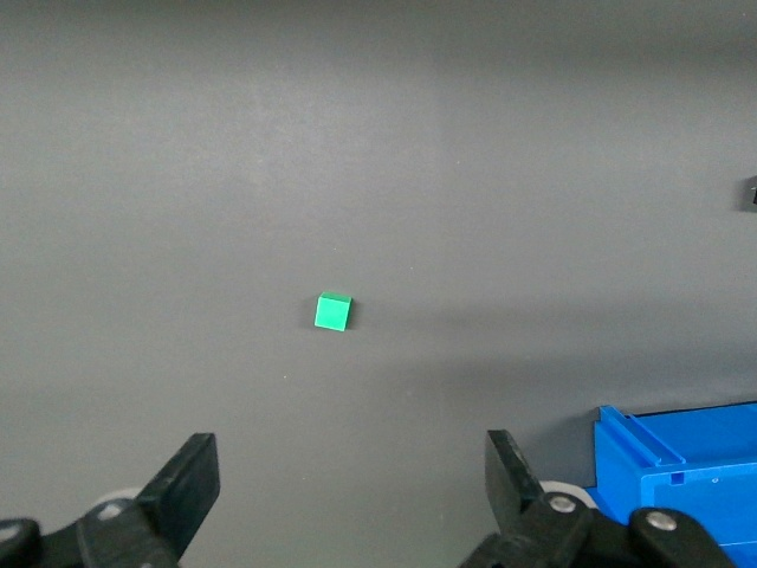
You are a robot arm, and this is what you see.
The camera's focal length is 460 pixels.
How broad is the small bright green cube at (x=332, y=312)? Answer in millimeters. 38mm.
Quick one: depth of the small bright green cube at (x=332, y=312)? Answer in millimeters. 564mm.
